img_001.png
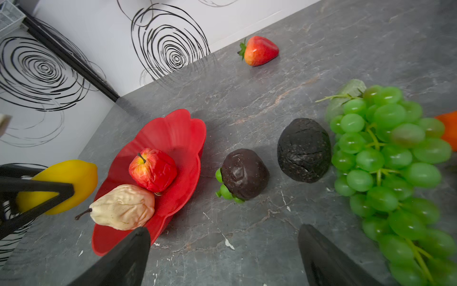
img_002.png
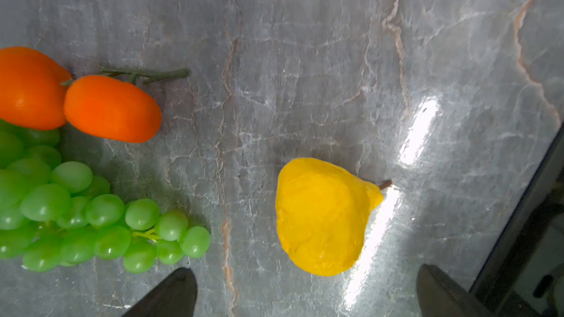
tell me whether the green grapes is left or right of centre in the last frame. left
